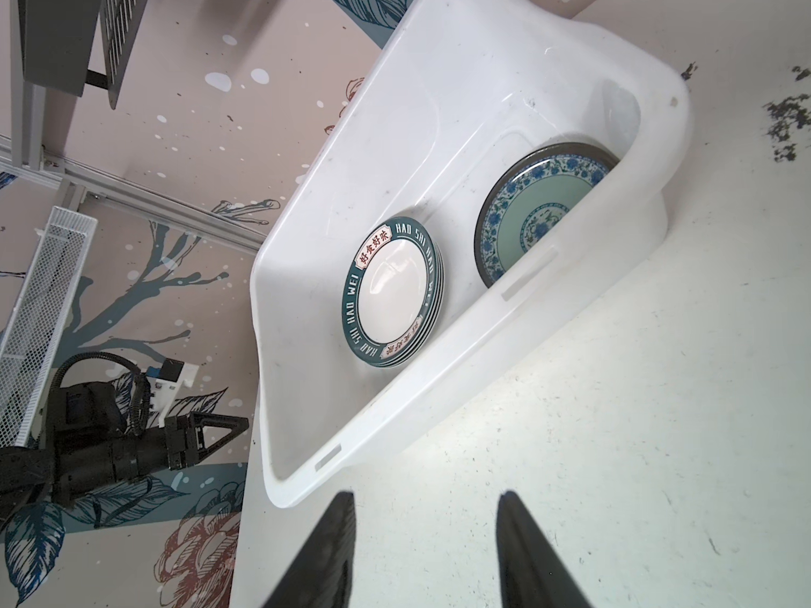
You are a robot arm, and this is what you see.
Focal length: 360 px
I need the offset from my fingertips to the teal plate @ column 546, row 183 along my own left/right, up/down and forward/back axes. The fingertips need to go 124 mm to the right, 24 mm up and 306 mm forward.
Tell me how far into the scene the white plastic bin @ column 492, row 80 sits, measured from the camera. Somewhere near 410 mm.
Must the jaws be moved left so they line up with the white plastic bin @ column 492, row 80? no
Determine the vertical component, in the gripper camera image, of the white plastic bin @ column 492, row 80's offset from the gripper's pointing line. 112 mm up in the wrist view.
